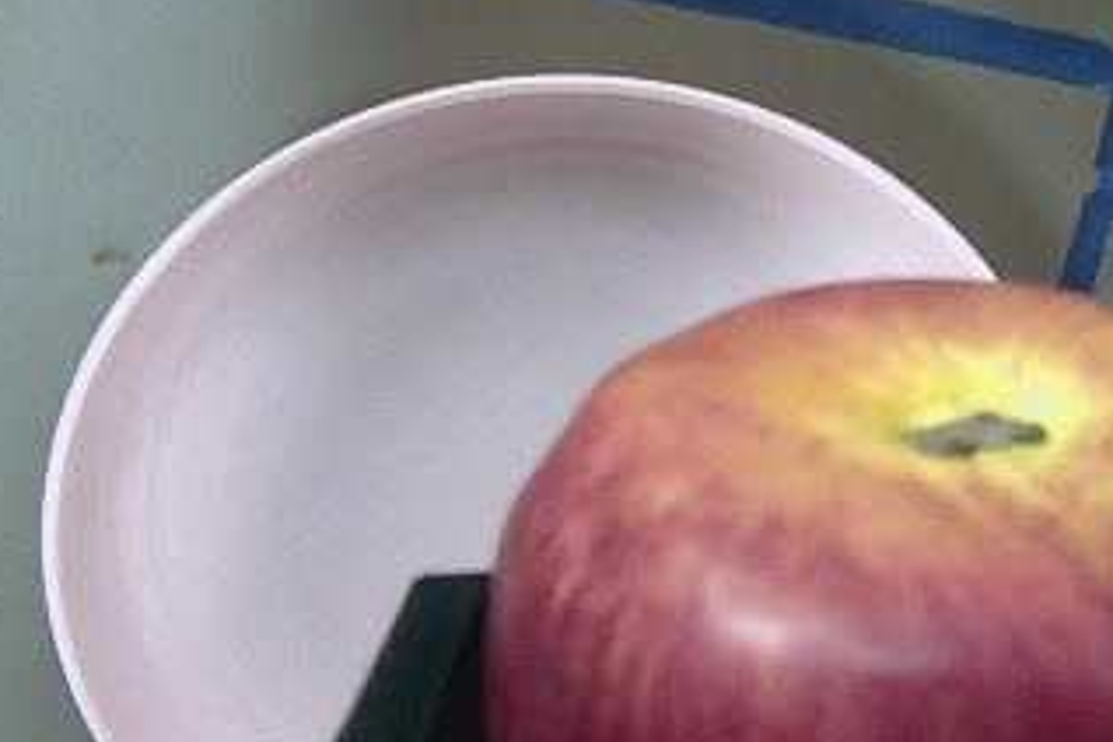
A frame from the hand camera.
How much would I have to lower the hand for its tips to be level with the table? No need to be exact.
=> 17 cm.
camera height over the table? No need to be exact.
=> 31 cm.
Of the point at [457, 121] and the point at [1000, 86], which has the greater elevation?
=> The point at [457, 121].
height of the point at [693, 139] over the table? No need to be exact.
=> 2 cm.
